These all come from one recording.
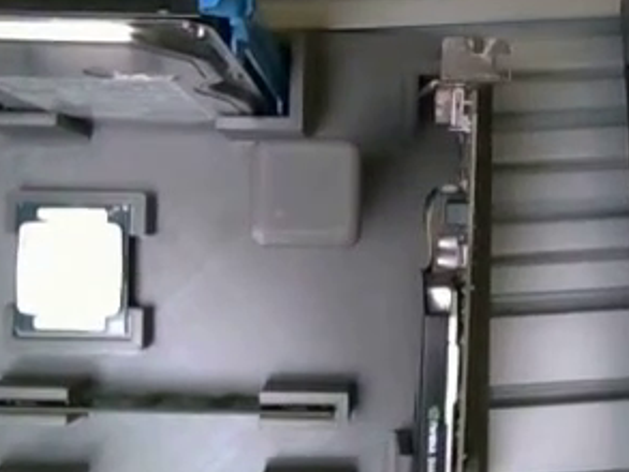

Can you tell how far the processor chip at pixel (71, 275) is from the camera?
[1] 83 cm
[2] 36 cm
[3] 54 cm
2
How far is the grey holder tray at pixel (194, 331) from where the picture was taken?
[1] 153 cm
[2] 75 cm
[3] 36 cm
3
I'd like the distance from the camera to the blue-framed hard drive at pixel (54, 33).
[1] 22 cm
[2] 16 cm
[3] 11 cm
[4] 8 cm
1
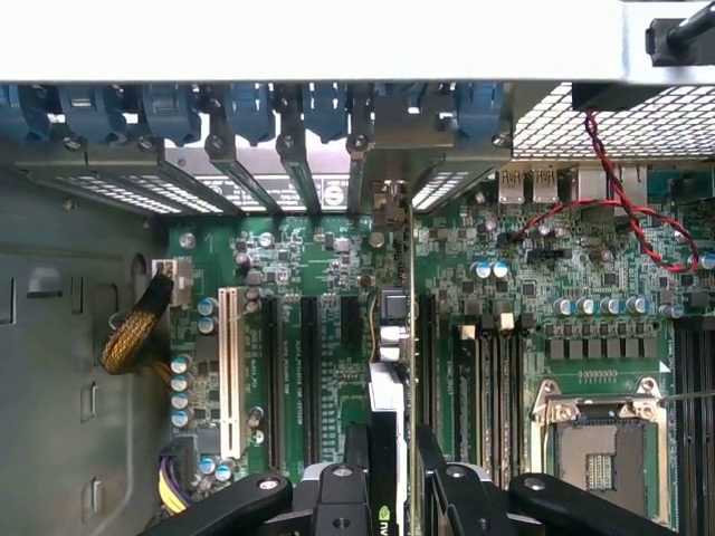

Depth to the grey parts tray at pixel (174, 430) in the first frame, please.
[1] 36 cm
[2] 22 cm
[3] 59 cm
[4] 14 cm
1
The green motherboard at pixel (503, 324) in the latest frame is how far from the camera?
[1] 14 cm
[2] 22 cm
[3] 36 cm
2
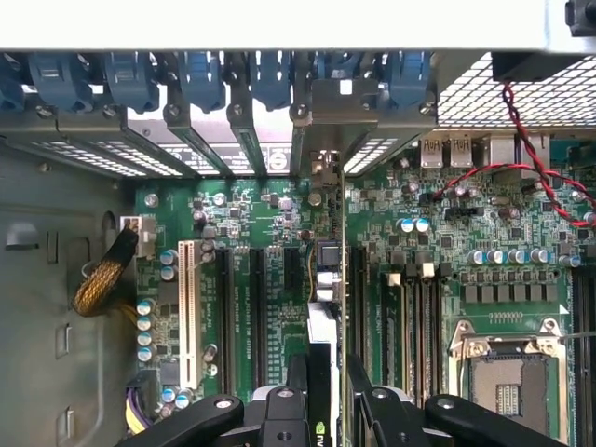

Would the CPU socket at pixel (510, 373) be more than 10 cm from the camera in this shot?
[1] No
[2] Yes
2
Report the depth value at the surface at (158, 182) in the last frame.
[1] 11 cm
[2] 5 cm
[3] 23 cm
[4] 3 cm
3
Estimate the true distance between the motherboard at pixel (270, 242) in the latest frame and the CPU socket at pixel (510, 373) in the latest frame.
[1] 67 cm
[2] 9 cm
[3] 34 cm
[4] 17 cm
4
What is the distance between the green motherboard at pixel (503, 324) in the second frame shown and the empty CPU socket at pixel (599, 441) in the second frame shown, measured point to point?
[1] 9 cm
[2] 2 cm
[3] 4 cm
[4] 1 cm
1
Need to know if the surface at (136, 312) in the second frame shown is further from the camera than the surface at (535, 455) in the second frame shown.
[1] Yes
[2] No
2
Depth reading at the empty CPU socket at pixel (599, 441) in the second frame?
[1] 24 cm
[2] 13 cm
1
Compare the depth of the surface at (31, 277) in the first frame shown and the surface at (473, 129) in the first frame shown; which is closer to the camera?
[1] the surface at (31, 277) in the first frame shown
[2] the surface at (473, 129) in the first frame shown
2
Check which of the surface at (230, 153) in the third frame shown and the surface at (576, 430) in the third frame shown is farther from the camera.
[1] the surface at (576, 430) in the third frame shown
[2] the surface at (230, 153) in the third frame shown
1
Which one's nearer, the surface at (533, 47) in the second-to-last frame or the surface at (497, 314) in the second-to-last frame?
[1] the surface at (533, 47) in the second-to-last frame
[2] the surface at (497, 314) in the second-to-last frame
1
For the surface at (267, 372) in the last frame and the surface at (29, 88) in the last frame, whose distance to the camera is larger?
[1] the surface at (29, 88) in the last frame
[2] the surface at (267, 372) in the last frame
2
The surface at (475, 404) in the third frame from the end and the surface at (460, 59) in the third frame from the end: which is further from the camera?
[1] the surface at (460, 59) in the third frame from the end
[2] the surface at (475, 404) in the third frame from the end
2
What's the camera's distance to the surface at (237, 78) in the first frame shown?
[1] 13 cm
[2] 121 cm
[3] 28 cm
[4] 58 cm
3
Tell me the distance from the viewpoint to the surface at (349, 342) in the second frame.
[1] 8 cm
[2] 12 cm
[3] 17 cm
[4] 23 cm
4
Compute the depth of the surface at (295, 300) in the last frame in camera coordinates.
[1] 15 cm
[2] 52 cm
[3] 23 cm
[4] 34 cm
3
